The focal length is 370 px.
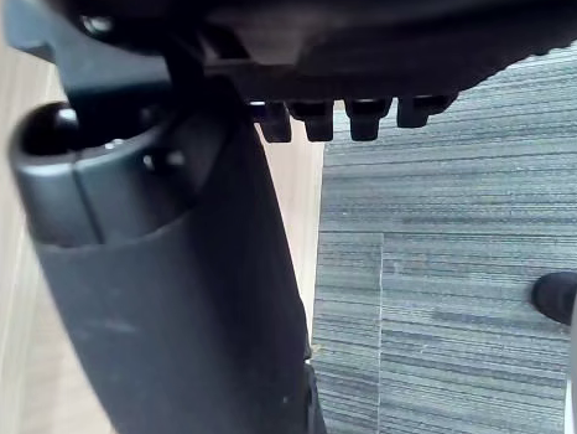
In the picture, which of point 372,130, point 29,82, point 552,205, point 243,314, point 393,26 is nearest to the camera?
point 393,26

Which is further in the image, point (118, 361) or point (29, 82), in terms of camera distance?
point (29, 82)

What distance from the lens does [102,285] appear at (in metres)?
0.058

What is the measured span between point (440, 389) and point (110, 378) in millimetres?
571

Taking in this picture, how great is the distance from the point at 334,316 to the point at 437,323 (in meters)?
0.161

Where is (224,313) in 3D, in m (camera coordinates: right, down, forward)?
(-0.010, 0.016, 0.065)

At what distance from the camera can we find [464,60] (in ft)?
0.186

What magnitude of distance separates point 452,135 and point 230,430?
0.574m

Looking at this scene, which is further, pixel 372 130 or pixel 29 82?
pixel 29 82

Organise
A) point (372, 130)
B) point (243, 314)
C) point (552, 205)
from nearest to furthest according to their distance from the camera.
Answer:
point (243, 314) < point (372, 130) < point (552, 205)

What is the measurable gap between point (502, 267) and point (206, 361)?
1.786 ft

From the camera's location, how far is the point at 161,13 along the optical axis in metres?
0.049

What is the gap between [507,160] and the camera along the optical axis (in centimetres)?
51.5

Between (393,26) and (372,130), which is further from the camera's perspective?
(372,130)

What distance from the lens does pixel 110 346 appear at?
0.208ft

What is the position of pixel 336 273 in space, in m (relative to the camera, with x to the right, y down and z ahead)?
(0.081, 0.093, 0.623)

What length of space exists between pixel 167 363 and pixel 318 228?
586mm

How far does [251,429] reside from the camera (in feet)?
0.250

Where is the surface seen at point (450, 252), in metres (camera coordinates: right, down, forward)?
(0.241, 0.053, 0.542)

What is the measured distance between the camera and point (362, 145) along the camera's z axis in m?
0.623

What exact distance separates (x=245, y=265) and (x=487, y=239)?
0.540 m

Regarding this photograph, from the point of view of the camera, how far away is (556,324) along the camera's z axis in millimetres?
472

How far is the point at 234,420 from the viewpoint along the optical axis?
73 millimetres
